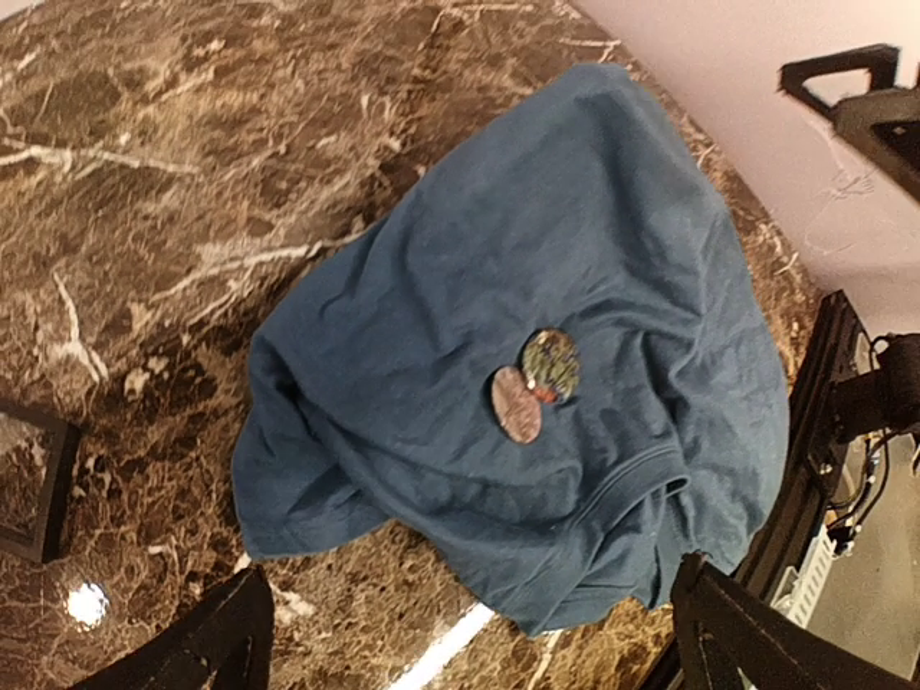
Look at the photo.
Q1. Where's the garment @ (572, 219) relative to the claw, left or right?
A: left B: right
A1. B

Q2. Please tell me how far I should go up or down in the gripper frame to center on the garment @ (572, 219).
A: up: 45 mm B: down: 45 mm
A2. A

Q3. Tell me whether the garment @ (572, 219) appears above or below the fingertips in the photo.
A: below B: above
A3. B

